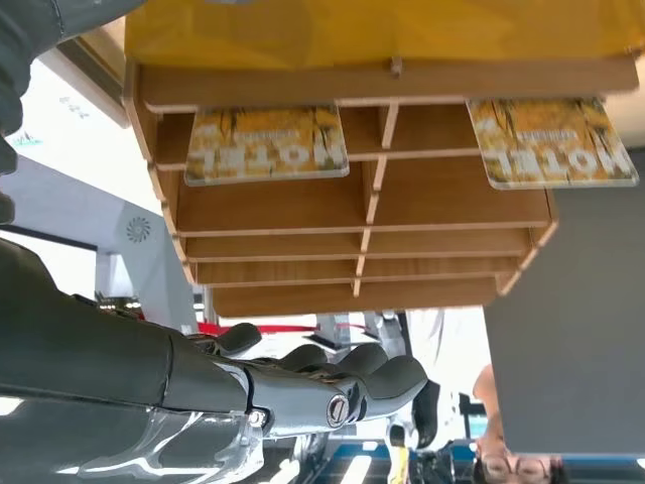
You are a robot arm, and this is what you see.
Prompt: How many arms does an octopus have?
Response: An octopus has eight arms.

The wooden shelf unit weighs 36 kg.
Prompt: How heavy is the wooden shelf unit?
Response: 36 kg

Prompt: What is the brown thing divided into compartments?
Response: It is a wooden shelf unit with rows of slots.

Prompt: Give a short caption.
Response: Robot hand near a wooden rack

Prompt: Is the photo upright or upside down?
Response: Upside down

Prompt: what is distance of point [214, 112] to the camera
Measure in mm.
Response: 165 millimetres

